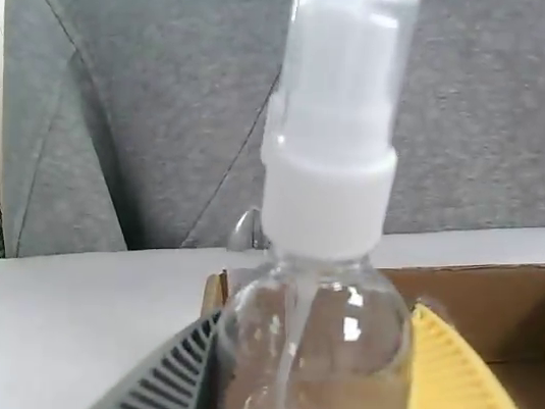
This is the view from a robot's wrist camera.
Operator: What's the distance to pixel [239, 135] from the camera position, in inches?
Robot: 10.7 in
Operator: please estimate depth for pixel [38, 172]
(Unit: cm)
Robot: 27.2 cm
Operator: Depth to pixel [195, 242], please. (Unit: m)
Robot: 0.304 m
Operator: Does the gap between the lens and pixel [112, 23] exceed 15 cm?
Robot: yes
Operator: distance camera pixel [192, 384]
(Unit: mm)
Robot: 90 mm
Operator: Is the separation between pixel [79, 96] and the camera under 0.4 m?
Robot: yes
